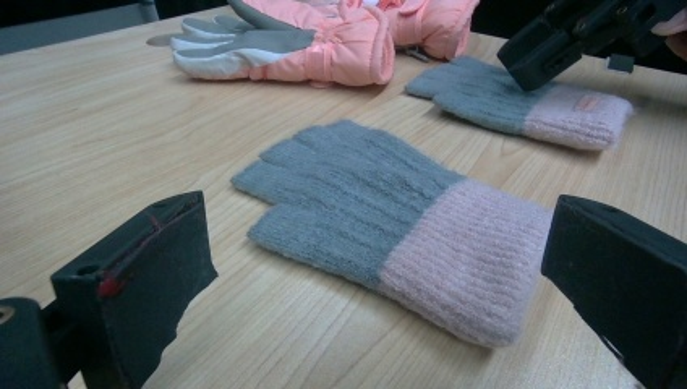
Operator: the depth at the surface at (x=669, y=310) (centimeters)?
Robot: 6.0 cm.
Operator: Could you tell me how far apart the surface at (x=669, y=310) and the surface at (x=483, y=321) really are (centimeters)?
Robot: 6.9 cm.
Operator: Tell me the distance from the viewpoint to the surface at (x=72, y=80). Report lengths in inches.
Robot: 12.5 in.
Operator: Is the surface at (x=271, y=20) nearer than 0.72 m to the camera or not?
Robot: Yes.
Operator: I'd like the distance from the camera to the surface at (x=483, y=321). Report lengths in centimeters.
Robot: 12.4 cm.
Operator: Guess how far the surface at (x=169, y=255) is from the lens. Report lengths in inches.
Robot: 3.0 in.
